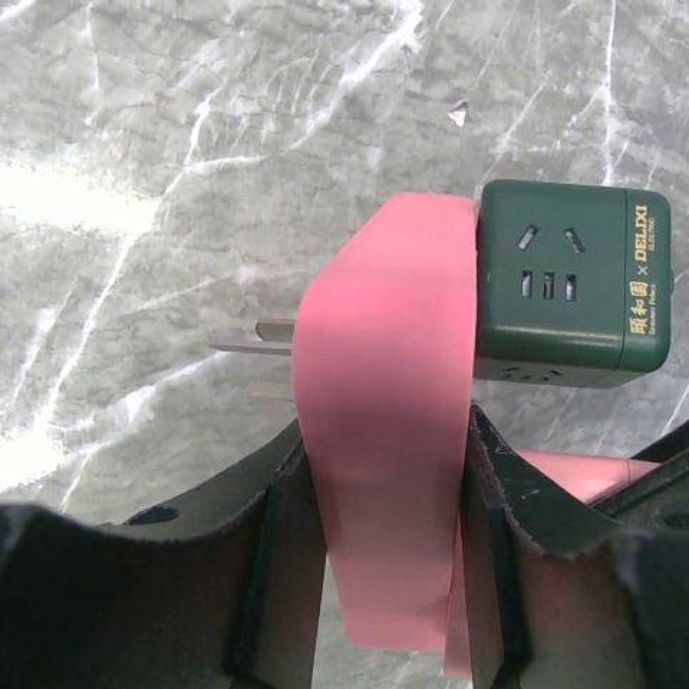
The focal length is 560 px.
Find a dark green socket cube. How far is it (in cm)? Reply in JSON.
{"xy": [574, 273], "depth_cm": 16.0}
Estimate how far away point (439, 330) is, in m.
0.09
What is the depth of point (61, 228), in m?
0.20
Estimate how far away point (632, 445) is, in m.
0.33
